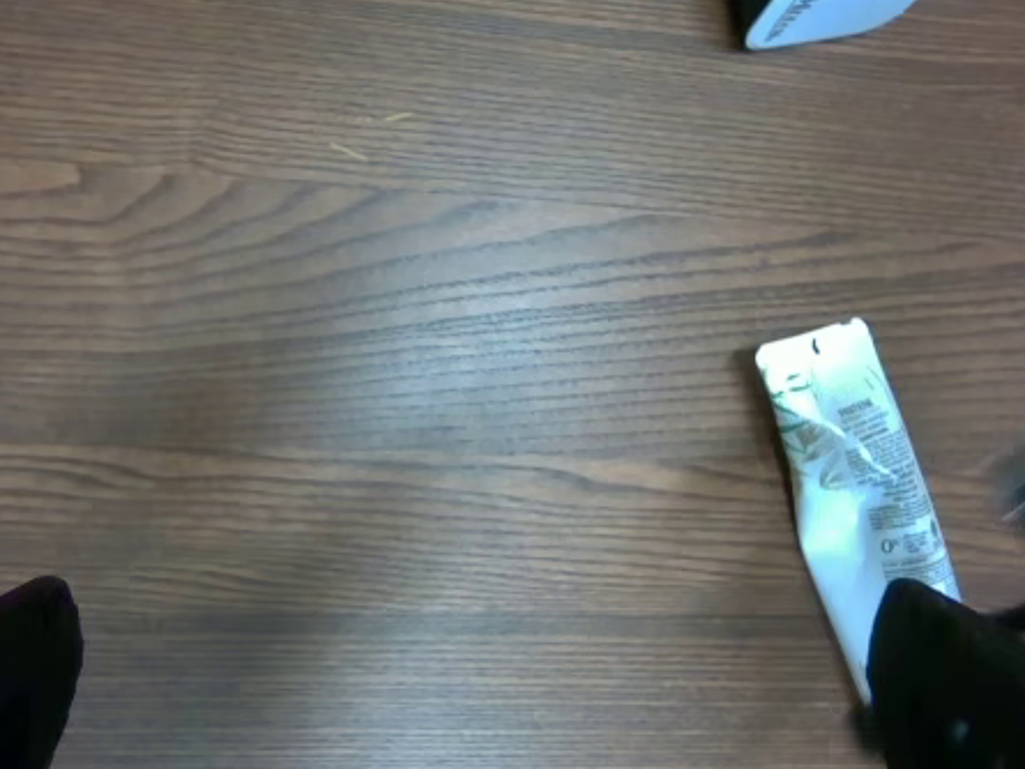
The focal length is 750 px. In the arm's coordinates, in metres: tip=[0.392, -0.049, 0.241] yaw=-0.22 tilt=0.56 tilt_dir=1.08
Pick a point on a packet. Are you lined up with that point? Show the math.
Packet: pixel (871, 542)
Spot straight below the gripper: (371, 474)
Error right in the image ≈ 0.247 m
Error up in the image ≈ -0.035 m
Image right, in the arm's axes = (cos(yaw), sin(yaw)) = (cos(-0.22), sin(-0.22)) = (0.976, -0.218)
Image up, in the arm's axes = (-sin(yaw), cos(yaw)) = (0.218, 0.976)
Move = error right * image right + error up * image up = 0.247 * (0.976, -0.218) + (-0.035) * (0.218, 0.976) = (0.233, -0.088) m
New position = tip + move = (0.392, -0.049) + (0.233, -0.088) = (0.625, -0.137) m
Distance to move = sqrt(0.233^2 + (-0.088)^2) = 0.249 m
Lined up (within 0.02 m)? 0.249 >= 0.02, so no
